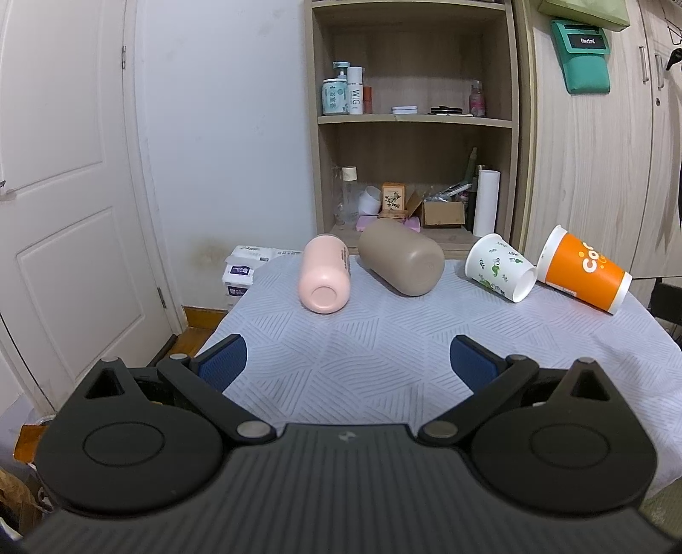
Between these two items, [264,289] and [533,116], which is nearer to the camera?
[264,289]

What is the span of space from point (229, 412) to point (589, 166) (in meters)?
0.812

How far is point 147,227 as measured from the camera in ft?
3.931

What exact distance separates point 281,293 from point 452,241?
53.1 cm

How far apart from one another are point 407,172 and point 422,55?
0.388m

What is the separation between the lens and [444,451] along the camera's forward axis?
52 millimetres

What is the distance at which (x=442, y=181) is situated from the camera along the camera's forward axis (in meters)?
0.957

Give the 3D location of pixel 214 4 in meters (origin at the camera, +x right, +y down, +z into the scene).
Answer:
(-0.508, -1.001, 0.843)

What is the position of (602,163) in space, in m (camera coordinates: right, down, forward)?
(0.608, -0.235, 0.539)

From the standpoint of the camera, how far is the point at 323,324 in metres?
0.345

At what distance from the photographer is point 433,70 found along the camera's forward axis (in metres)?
0.818

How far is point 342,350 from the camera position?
0.302 metres

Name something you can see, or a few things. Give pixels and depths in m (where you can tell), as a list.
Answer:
- white door (64, 191)
- pink cup (325, 272): 0.346 m
- white leaf-print paper cup (500, 267): 0.359 m
- cloth-covered table (363, 348): 0.303 m
- orange paper cup (582, 268): 0.327 m
- taupe cup (400, 257): 0.368 m

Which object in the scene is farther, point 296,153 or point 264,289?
point 296,153

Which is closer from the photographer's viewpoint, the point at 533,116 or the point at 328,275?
the point at 328,275

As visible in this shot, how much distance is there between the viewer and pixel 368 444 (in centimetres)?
5.5

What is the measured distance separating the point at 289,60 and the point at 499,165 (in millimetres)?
774

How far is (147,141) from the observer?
3.652 feet
